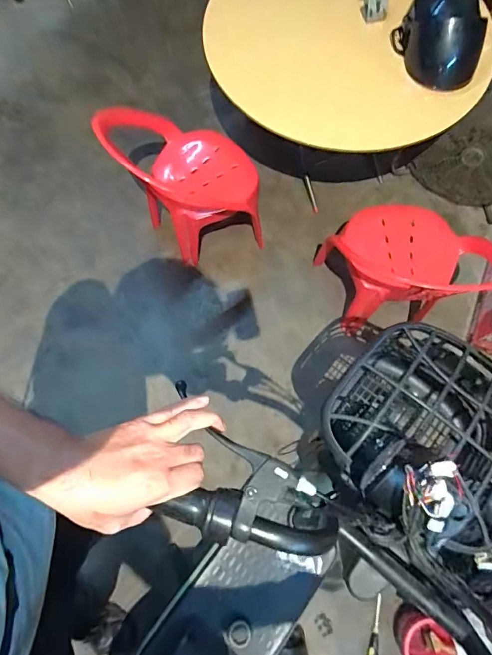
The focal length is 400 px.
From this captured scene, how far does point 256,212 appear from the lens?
4.427ft

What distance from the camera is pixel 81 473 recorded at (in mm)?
334

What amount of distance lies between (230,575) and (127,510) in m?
0.80

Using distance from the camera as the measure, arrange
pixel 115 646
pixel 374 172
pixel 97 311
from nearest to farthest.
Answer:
pixel 115 646
pixel 97 311
pixel 374 172

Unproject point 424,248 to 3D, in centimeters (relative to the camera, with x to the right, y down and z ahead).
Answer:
(57.6, -25.5, 128.7)

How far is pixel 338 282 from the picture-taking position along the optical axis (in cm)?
148.9

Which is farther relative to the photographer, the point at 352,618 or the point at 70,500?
the point at 352,618

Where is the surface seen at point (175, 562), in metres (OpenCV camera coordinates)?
(-0.221, 0.734, 1.249)

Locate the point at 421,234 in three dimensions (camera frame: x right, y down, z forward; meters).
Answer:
(0.567, -0.303, 1.293)

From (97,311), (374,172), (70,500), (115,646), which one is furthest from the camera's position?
(374,172)

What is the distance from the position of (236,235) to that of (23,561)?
129.0cm

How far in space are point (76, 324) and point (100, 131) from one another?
73.6cm

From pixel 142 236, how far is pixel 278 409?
85.0 centimetres

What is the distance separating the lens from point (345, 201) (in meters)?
1.63

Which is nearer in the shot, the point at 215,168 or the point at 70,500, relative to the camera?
the point at 70,500

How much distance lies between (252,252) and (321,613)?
122.3 centimetres

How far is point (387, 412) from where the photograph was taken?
2.867 feet

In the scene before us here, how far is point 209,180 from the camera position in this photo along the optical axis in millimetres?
1351

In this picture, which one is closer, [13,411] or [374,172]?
[13,411]

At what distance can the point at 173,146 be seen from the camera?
133.7 centimetres

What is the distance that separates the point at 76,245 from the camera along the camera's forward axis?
63.40 inches

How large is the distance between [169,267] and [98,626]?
1.17 metres

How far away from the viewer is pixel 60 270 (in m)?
1.60
